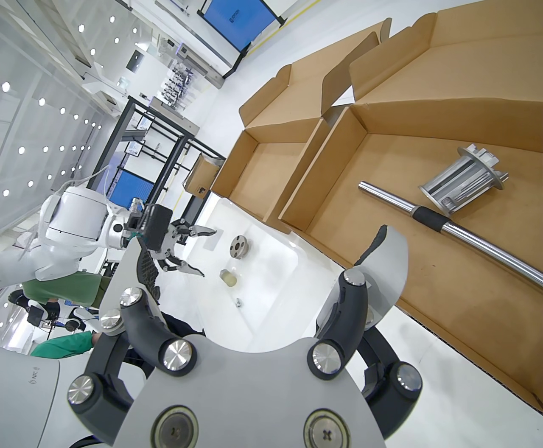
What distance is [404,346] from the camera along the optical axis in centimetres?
20.1

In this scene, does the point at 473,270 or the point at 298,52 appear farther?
the point at 298,52

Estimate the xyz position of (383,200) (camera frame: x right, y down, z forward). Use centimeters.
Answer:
(16.7, -2.1, 26.6)

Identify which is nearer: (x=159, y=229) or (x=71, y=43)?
(x=159, y=229)

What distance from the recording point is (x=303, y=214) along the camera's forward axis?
0.345 m

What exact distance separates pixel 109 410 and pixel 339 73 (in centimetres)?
44.5

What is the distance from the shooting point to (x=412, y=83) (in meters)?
0.242

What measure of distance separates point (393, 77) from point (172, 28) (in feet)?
15.358

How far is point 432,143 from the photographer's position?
24.9 centimetres

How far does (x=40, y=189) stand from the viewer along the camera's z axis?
14.453 ft

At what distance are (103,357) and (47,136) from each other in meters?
6.298

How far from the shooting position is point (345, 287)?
7.3cm

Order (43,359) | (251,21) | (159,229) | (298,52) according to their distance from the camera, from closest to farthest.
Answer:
(159,229) < (43,359) < (298,52) < (251,21)

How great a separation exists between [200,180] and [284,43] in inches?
100.89

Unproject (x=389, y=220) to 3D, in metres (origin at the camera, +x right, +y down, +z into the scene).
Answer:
(0.172, 0.006, 0.261)

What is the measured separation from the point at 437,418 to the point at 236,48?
5.026 metres

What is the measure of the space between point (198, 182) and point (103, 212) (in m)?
1.083

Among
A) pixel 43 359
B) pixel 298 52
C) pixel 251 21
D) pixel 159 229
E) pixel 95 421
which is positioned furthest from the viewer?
pixel 251 21

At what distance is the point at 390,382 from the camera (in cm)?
6.1

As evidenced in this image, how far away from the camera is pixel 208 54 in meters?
3.756

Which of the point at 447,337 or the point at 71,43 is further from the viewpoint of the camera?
the point at 71,43

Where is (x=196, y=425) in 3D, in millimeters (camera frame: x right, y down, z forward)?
(-14, 49, 44)

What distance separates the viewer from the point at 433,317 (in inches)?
7.47
